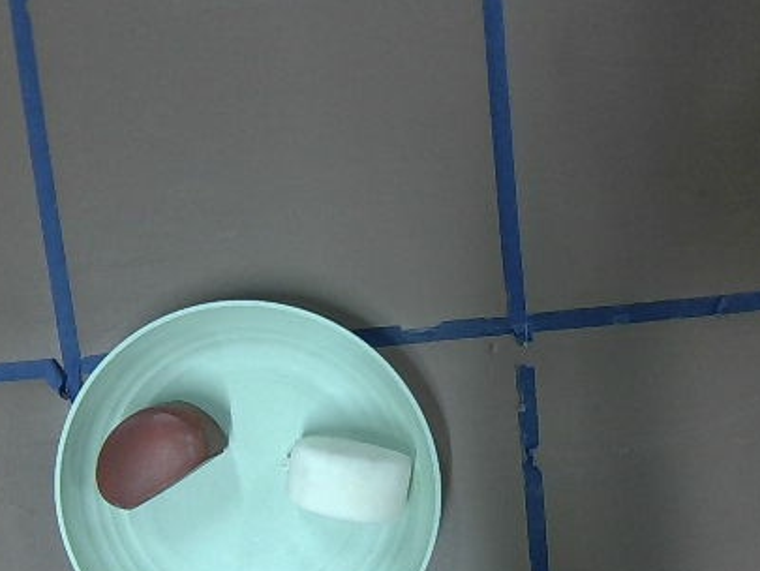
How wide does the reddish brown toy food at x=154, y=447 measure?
about 1.5 inches
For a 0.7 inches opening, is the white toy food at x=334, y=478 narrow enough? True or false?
false
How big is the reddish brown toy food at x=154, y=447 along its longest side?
about 2.5 inches
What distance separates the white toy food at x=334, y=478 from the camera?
about 17.1 inches
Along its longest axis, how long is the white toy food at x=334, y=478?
about 2.4 inches
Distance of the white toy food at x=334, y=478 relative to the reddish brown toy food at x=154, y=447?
about 3.6 inches
